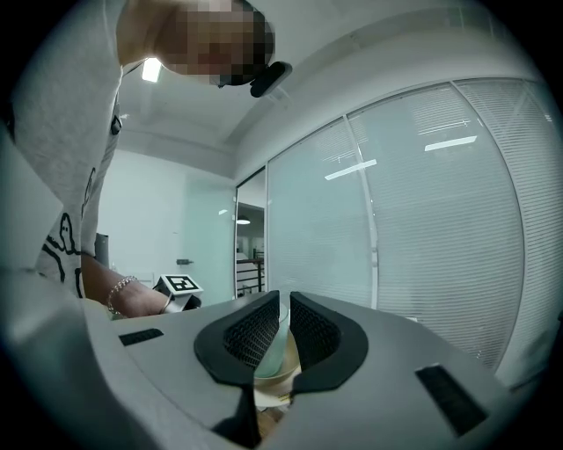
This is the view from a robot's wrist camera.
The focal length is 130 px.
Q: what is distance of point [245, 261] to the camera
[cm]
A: 233.5 cm.
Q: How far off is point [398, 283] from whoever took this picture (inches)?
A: 24.7 in.
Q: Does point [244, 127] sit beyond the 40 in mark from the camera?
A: Yes.
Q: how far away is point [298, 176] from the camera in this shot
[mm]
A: 1297 mm.
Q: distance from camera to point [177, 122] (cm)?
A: 164.7 cm.
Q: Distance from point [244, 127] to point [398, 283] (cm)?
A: 300.5 cm.
